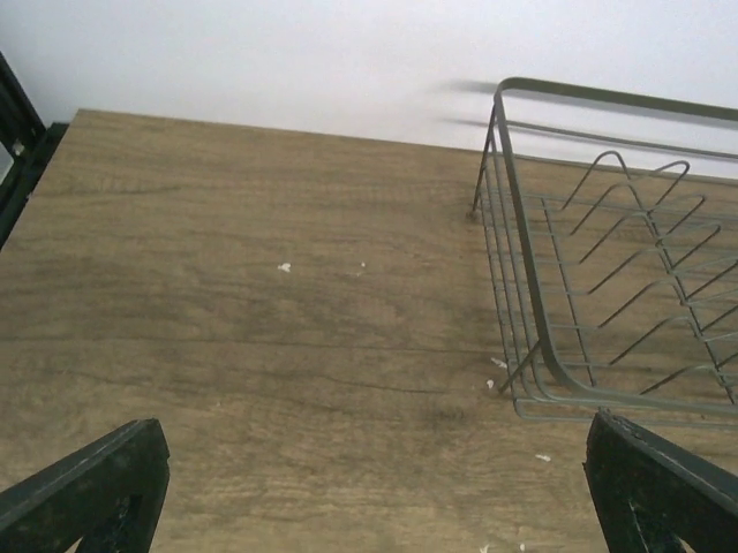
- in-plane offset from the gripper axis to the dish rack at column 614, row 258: right 9 in; down 3 in
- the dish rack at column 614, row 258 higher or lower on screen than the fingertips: higher
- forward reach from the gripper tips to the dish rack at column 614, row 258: 12 in
